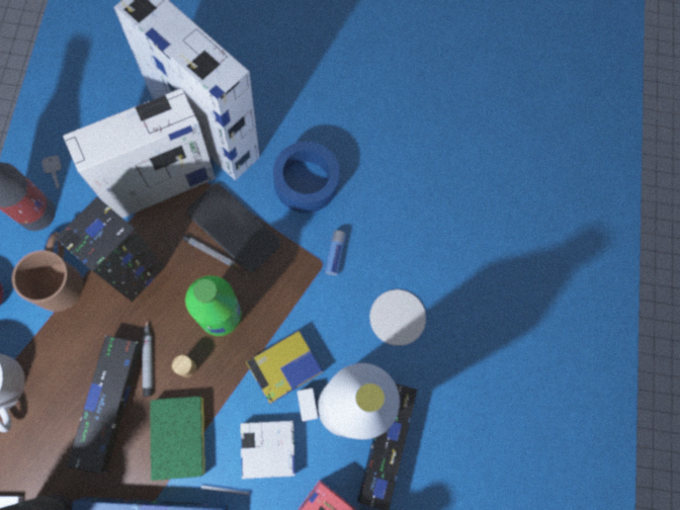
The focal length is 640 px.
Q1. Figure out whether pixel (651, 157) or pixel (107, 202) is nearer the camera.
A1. pixel (107, 202)

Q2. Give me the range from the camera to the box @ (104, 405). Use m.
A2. around 0.925m

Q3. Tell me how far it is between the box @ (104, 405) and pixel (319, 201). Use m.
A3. around 0.442m

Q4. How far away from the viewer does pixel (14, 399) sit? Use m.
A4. around 0.940m

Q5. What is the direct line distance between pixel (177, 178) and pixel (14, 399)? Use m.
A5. around 0.407m

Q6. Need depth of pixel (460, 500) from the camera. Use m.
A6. around 0.966m

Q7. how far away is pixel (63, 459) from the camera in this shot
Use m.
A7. around 0.937m

